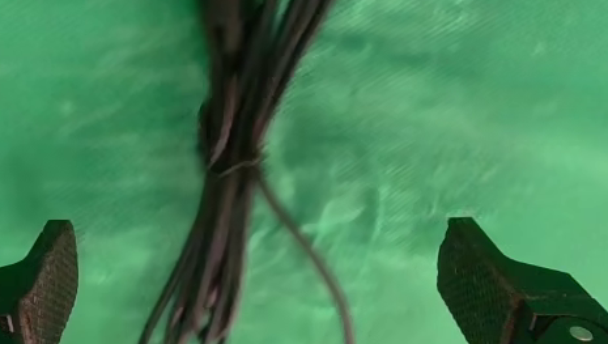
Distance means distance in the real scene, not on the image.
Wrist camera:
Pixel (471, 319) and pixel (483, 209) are 6 cm apart.
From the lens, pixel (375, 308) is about 18 cm away.
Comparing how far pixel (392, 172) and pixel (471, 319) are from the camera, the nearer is pixel (471, 319).
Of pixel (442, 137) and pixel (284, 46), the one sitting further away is pixel (442, 137).
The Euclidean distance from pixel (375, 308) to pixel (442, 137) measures 6 cm.
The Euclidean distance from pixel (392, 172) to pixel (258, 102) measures 5 cm.
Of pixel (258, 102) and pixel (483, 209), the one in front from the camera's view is pixel (258, 102).
